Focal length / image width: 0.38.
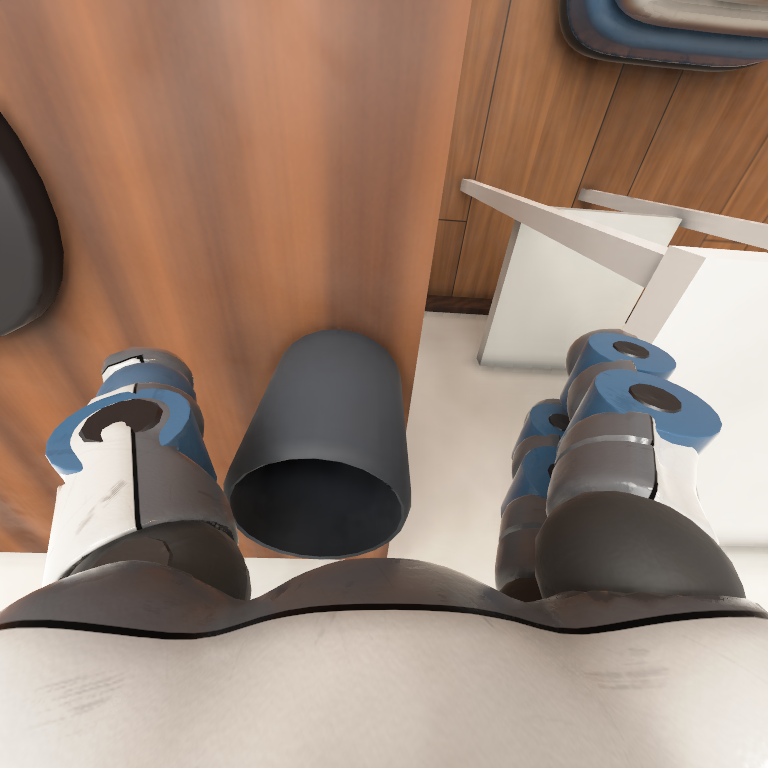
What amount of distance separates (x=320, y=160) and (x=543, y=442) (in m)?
0.13

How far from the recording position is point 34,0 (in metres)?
0.10

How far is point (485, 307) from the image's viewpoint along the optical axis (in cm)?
90.7

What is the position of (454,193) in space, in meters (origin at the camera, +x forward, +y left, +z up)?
(0.803, -0.175, 0.473)

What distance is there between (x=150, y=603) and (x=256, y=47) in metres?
0.15

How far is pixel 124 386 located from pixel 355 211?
0.330ft

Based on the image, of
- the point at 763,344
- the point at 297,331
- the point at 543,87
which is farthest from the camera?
the point at 543,87

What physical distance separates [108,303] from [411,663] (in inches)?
7.50

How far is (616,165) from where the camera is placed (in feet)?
2.53

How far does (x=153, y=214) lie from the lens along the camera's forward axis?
0.425ft

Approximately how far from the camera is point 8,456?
212 mm

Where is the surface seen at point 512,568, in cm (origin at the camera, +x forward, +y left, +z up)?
(7.4, -2.9, -4.2)

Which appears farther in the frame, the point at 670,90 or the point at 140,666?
the point at 670,90

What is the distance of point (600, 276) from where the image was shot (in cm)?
57.8

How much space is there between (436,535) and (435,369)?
35.6 centimetres

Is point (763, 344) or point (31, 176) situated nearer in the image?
point (31, 176)

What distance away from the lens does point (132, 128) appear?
0.11 metres

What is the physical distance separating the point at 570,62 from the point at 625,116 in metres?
0.17

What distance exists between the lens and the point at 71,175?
0.12 meters

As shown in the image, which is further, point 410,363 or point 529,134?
point 529,134

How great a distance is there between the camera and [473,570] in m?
0.35

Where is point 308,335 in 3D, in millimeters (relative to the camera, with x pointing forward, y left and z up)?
(158, 37, 24)

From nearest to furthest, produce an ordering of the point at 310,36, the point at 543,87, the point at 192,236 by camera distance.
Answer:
the point at 310,36, the point at 192,236, the point at 543,87
